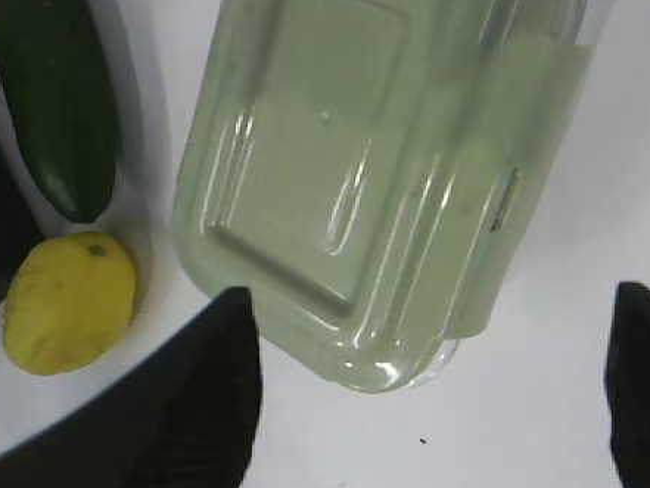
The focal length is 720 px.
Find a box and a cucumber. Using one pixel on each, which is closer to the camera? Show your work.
Box: pixel (381, 114), depth ≈ 18.4 cm
Cucumber: pixel (42, 77), depth ≈ 28.7 cm
Depths: 18.4 < 28.7
Closer: box
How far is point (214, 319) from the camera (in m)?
0.11
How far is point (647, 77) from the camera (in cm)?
20.9
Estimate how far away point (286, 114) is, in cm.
19.9
